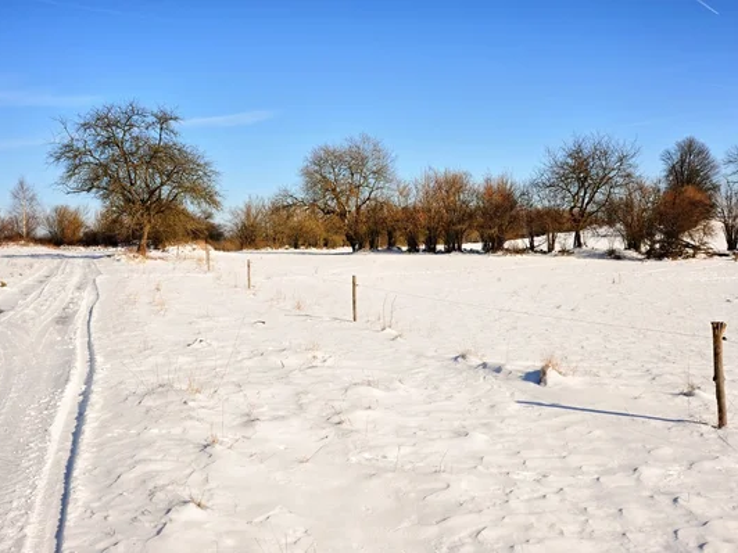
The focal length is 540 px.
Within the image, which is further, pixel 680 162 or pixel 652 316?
pixel 680 162

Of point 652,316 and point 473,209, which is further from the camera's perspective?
point 473,209

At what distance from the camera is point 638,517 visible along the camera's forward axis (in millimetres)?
4083

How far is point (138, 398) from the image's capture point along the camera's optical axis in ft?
21.6

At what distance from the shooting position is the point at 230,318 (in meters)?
13.0

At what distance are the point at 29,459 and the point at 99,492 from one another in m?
1.02

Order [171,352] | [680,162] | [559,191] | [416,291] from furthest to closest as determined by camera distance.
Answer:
[680,162], [559,191], [416,291], [171,352]

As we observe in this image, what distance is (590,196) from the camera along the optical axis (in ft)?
138

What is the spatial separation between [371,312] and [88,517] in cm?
1134

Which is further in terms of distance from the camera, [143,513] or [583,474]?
[583,474]

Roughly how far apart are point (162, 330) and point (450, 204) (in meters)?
36.2

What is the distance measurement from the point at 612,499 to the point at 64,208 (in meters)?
71.9

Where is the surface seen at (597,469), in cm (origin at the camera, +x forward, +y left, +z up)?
(493, -207, -175)

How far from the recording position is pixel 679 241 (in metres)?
36.8

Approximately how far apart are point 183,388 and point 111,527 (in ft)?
10.7

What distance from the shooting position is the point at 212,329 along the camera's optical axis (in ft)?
37.6

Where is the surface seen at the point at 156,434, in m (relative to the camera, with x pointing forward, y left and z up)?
(5.47, 2.15, -1.60)

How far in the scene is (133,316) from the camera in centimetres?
1265

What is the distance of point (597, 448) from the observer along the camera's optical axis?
540 centimetres

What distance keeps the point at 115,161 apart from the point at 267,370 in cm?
2940

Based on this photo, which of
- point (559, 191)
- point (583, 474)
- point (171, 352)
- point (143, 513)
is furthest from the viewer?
point (559, 191)

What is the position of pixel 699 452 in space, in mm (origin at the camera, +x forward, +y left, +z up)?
(5266, -3210, -1709)

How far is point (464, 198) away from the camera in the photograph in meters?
45.0
